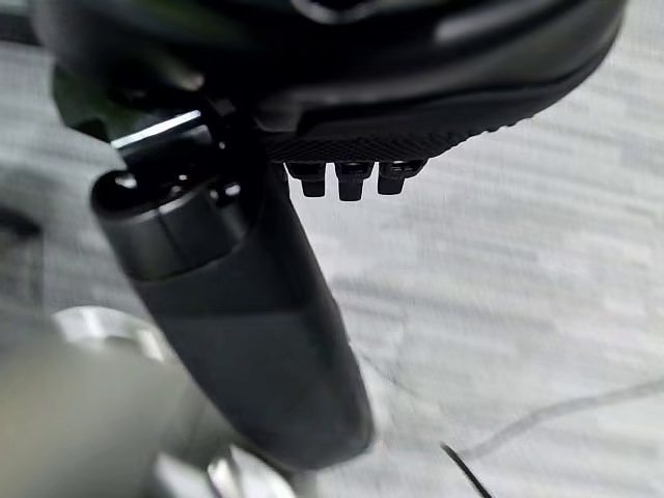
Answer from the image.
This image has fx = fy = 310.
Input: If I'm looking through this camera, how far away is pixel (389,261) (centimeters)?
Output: 65.6 centimeters
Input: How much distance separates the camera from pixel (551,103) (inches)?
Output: 2.4 inches
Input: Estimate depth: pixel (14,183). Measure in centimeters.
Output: 64.8 centimeters
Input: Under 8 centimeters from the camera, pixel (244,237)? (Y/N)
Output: Y
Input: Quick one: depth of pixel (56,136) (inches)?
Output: 26.1 inches
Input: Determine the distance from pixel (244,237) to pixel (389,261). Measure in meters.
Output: 0.616 meters
